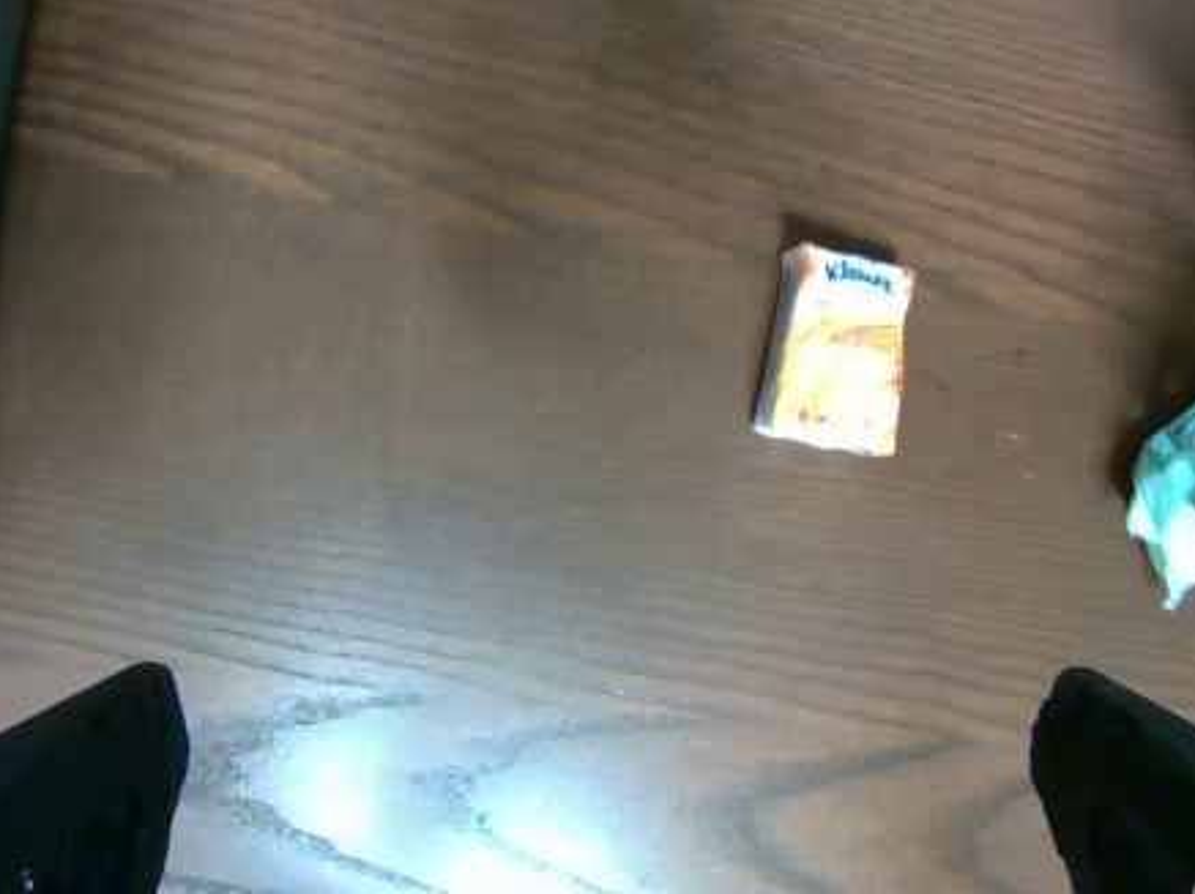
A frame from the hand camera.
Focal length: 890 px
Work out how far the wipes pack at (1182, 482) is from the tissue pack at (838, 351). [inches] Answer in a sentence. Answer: The distance of the wipes pack at (1182, 482) from the tissue pack at (838, 351) is about 6.2 in.
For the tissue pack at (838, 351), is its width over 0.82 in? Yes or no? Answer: Yes.
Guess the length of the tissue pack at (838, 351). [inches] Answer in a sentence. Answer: The longest visible dimension of the tissue pack at (838, 351) is 2.9 in.
